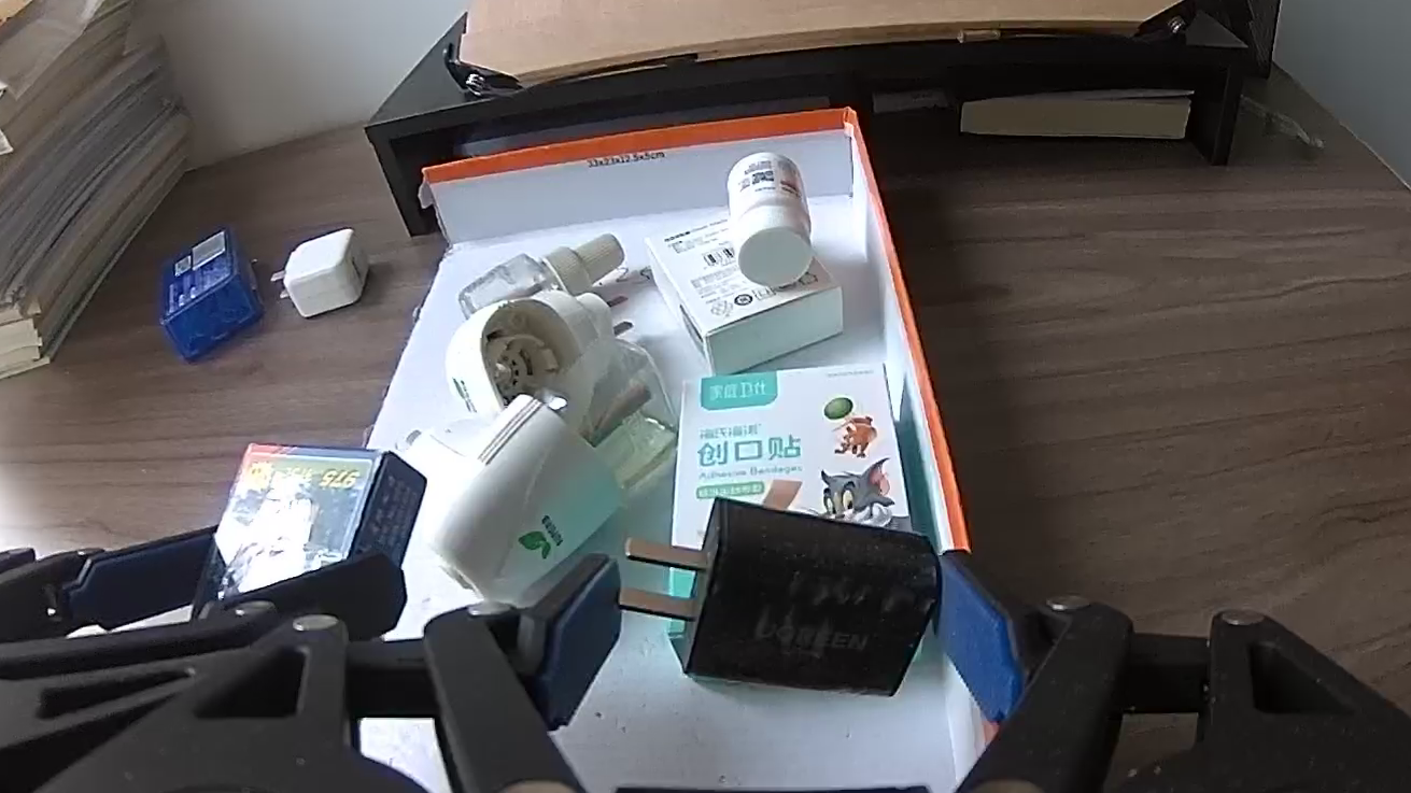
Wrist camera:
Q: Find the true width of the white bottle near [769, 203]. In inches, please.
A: 1.2 inches
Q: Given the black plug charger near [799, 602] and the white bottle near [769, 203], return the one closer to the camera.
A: the black plug charger
